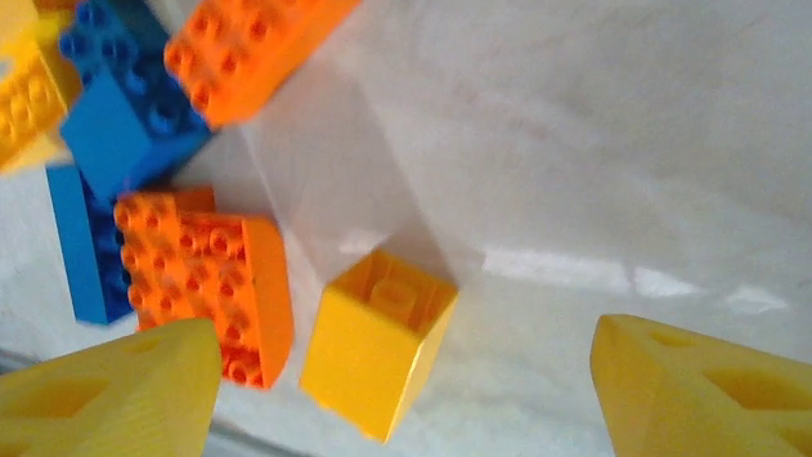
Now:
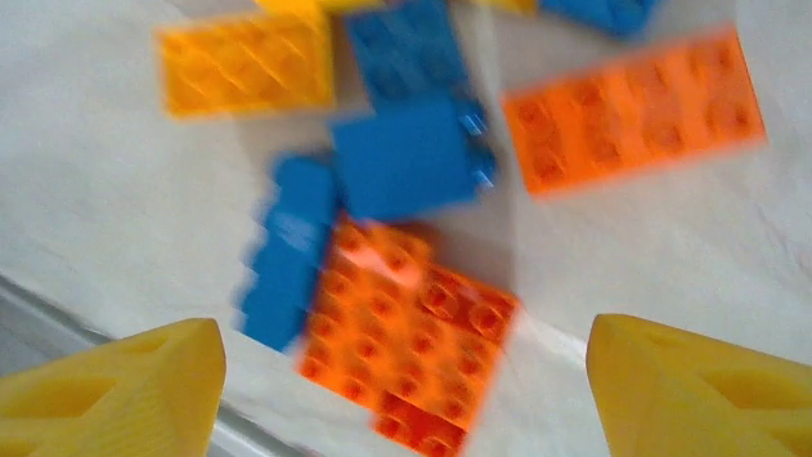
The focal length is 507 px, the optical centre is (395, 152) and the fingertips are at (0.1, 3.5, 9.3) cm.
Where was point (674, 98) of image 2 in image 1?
out of view
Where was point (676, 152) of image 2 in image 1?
[284, 32]
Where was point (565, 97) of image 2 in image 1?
[196, 28]
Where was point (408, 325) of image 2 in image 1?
[183, 271]
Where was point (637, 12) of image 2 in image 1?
out of view
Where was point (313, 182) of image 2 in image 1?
[71, 183]
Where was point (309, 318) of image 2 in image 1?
[128, 291]
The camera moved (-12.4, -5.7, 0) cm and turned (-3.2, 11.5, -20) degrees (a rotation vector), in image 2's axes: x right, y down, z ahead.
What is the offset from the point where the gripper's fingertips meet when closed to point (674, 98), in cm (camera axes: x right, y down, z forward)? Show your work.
Same point in image 1: out of view, so can't triangulate
Estimated depth ~ 13.6 cm
Right of the camera = (x - centre x) * depth / focal length = (674 - 395) * 13.6 / 507 = 7.5 cm
Down from the camera = (y - centre y) * depth / focal length = (98 - 152) * 13.6 / 507 = -1.4 cm
Offset = (right, down, depth) - fingertips = (7.5, -1.4, 13.6) - (0.1, 3.5, 9.3) = (7.4, -4.9, 4.3) cm
If I closed now, would that point be between the fingertips? no
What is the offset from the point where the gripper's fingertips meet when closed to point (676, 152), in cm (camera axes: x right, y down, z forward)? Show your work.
Same point in image 1: (284, 32)
Lens distortion: small
Without the rotation = (284, 32) rotated by (3.2, -11.5, 20) degrees = (228, -58)
Parallax in x = 228 - 676 = -448 px
Pixels from centre = 228 - 395 = -167 px
Depth = (focal length * move right - pixels from centre * move ahead) / parallax = (507 * (-12.4) - (-167) * 0) / (-448) = (-6286.8 - 0) / (-448) = -6286.8 / (-448) = 14.0 cm
Right of the camera = (x - centre x) * depth / focal length = (676 - 395) * 14.0 / 507 = 7.8 cm
Down from the camera = (y - centre y) * depth / focal length = (152 - 152) * 14.0 / 507 = 0.0 cm
Offset = (right, down, depth) - fingertips = (7.8, 0.0, 14.0) - (0.1, 3.5, 9.3) = (7.7, -3.5, 4.7) cm
If I closed now, would that point be between the fingertips? no
